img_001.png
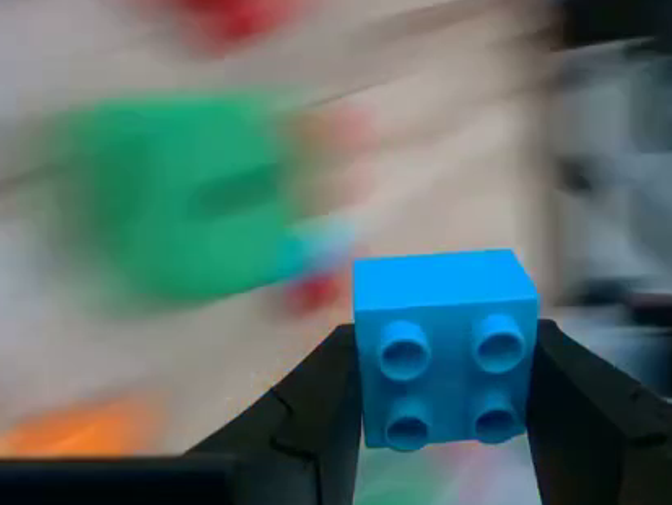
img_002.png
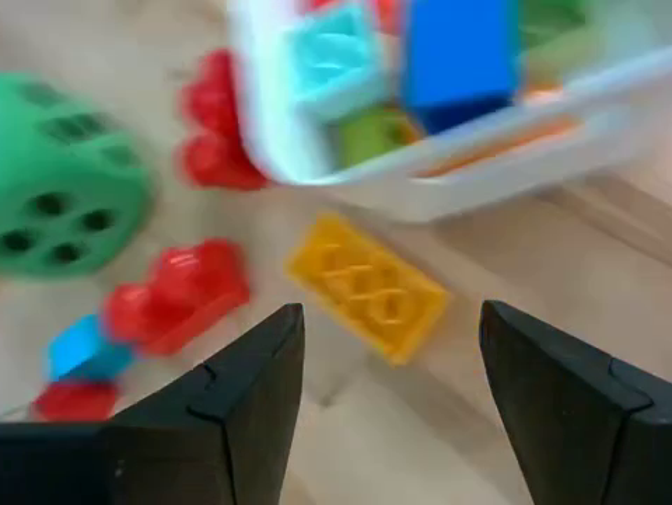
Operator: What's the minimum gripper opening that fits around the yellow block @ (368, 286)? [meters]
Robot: 0.033
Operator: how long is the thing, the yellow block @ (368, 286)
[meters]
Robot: 0.065
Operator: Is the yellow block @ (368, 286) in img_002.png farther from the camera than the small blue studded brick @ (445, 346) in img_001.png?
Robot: Yes.
